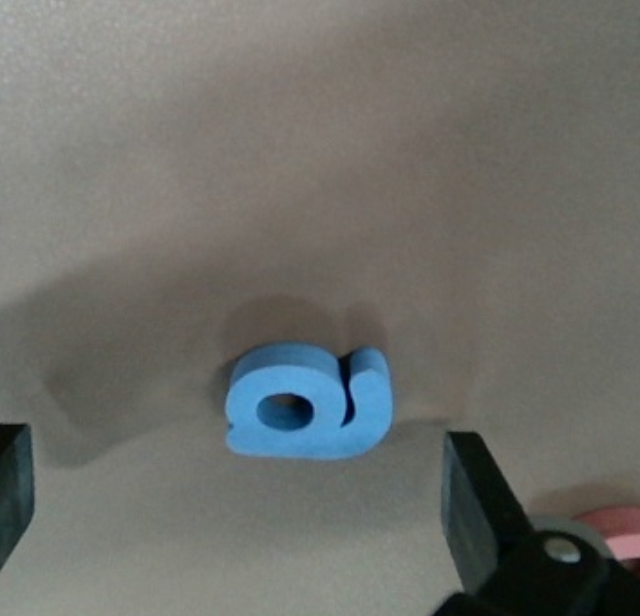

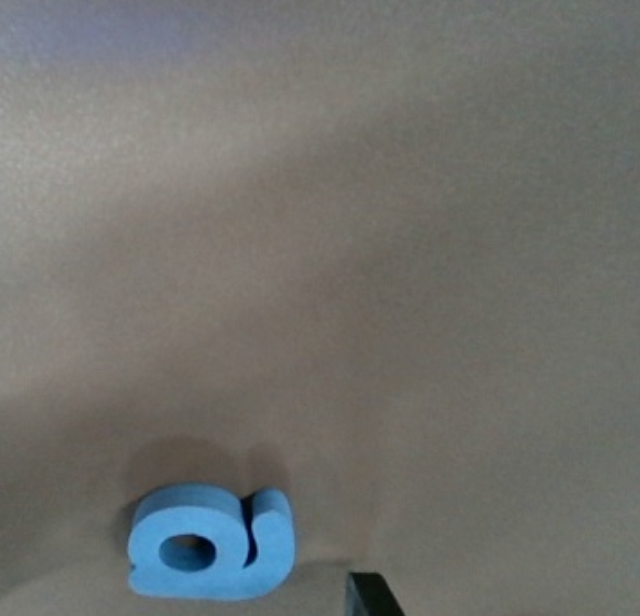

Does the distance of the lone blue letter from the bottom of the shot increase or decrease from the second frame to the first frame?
Increase.
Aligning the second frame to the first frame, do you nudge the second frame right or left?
Right.
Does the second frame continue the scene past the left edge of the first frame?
No.
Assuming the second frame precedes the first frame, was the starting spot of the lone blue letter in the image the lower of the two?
Yes.
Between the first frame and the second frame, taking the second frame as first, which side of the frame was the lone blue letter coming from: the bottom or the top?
The bottom.
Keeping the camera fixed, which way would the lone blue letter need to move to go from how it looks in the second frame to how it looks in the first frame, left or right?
Right.
